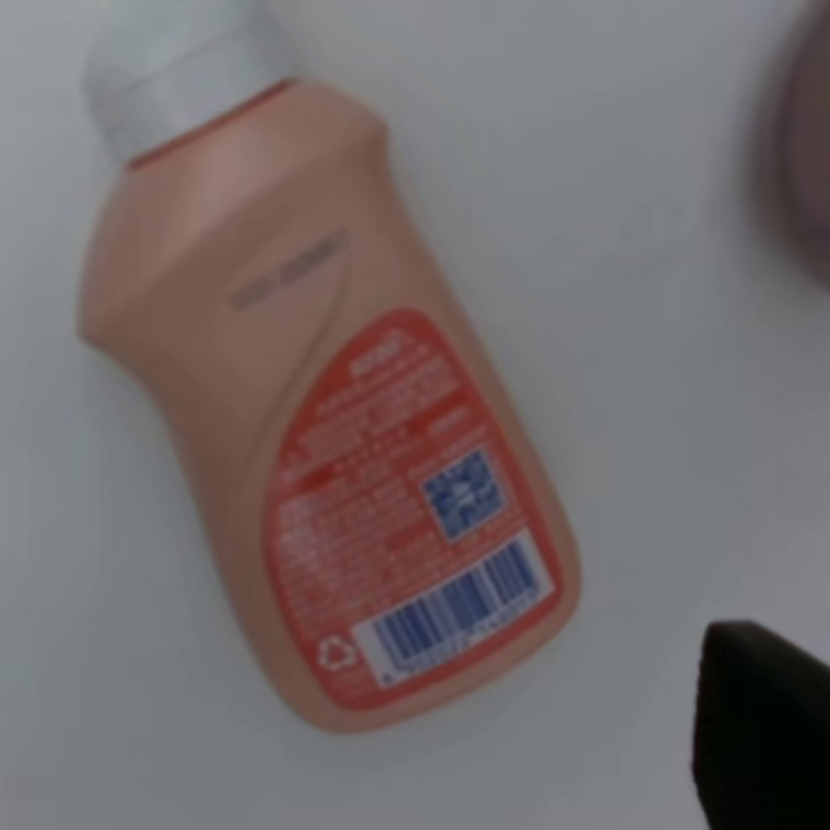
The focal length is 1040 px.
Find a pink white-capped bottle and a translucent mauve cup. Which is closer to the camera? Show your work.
Pink white-capped bottle: pixel (331, 466), depth ≈ 14.9 cm
Translucent mauve cup: pixel (806, 158), depth ≈ 17.7 cm
Comparison: 14.9 < 17.7
Closer to the camera: pink white-capped bottle
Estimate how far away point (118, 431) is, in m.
0.182
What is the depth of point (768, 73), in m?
0.180
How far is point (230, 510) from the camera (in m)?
0.154
